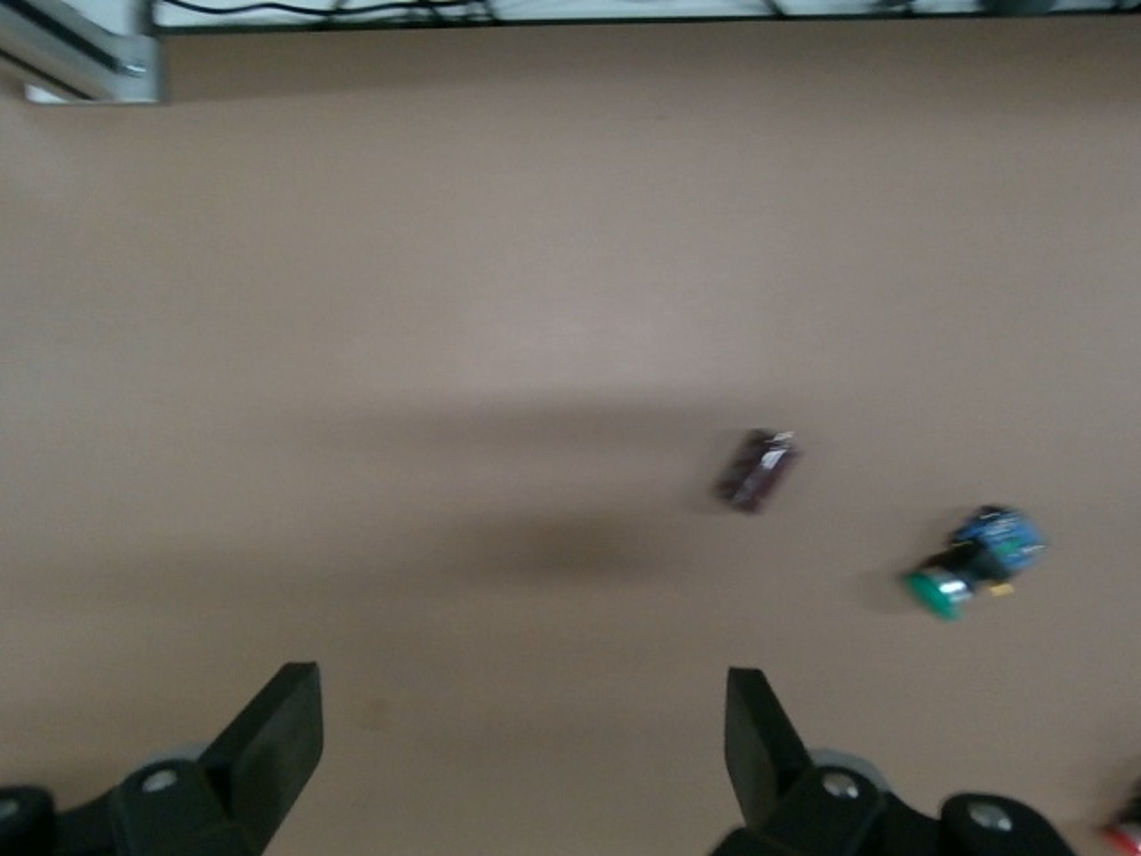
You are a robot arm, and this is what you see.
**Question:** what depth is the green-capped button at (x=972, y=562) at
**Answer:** Roughly 43.6 centimetres

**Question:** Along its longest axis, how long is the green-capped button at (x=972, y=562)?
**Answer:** Roughly 8.4 centimetres

